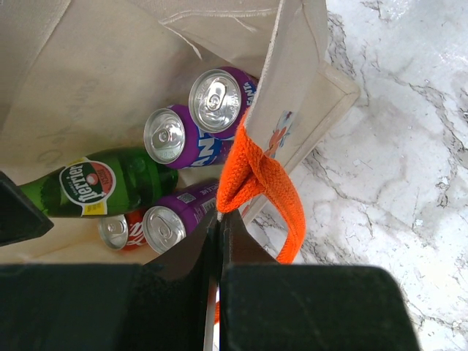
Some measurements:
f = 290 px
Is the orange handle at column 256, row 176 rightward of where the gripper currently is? yes
